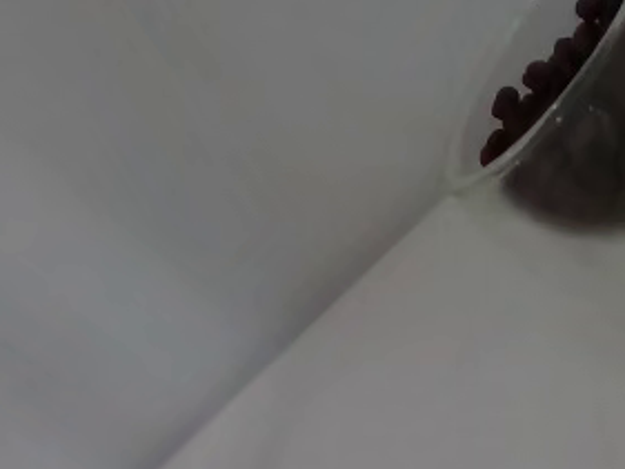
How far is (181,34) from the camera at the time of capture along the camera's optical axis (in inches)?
23.50

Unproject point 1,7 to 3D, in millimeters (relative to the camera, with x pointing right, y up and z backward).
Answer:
(-139, 102, -610)

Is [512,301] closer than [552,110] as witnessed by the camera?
No

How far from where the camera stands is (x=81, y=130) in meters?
0.649

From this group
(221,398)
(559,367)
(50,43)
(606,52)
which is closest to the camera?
(606,52)

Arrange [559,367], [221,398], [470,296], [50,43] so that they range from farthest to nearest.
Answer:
1. [221,398]
2. [50,43]
3. [470,296]
4. [559,367]

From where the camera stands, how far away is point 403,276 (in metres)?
0.584

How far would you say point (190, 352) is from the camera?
0.739 m

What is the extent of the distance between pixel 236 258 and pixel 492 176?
378 millimetres

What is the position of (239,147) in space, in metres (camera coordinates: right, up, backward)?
(-0.034, 0.041, -0.633)

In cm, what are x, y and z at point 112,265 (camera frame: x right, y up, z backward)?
(-10.4, -1.6, -70.7)

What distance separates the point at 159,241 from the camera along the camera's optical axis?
688 mm

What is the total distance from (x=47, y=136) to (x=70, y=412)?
0.207m

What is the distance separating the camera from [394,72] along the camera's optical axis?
582 millimetres

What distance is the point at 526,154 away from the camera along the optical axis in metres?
0.305

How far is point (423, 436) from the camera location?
1.518 feet

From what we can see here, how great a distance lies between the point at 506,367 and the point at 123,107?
270 millimetres

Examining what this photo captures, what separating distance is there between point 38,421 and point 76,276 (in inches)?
5.15

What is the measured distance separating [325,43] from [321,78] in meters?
0.020

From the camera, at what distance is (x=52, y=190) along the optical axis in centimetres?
68.1

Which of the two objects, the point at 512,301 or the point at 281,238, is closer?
the point at 512,301

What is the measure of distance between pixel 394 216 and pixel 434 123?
61 mm

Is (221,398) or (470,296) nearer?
(470,296)
